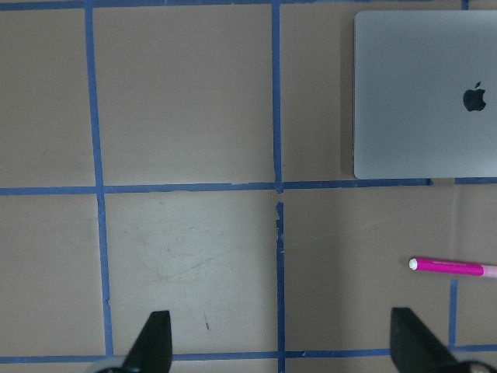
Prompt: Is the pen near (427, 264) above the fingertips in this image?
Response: Yes.

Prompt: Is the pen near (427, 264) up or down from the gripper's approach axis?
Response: Down.

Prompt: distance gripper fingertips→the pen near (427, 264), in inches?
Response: About 15.8 inches.

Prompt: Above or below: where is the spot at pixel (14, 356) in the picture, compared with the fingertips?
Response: Below.

